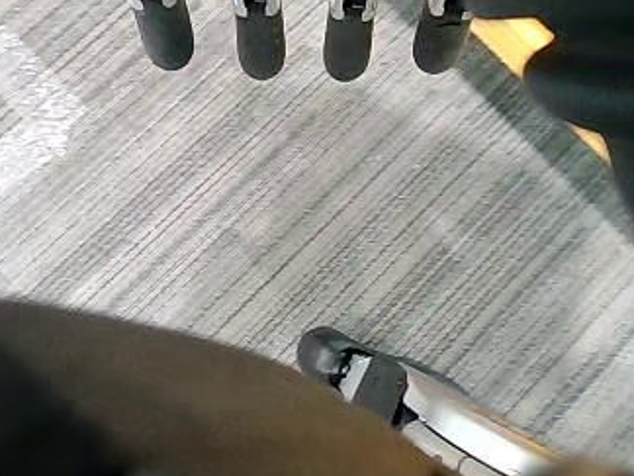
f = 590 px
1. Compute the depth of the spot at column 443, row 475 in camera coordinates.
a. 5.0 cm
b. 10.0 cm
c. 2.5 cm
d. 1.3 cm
b.
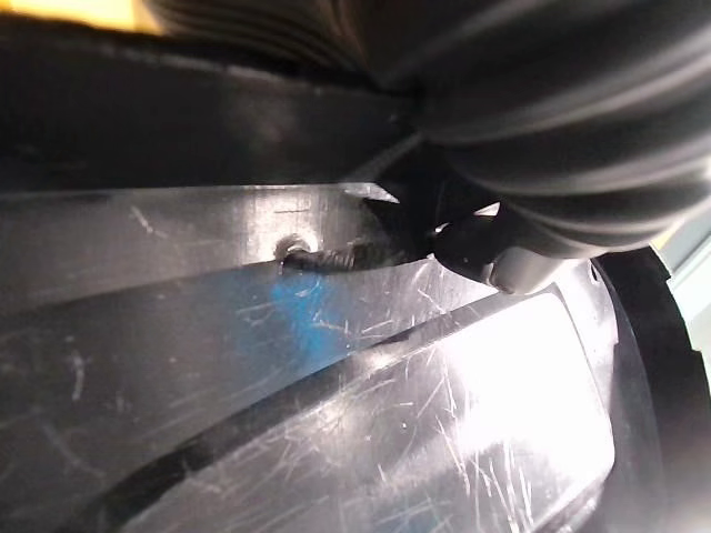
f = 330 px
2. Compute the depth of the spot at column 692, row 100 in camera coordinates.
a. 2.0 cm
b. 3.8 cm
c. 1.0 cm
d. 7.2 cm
b.
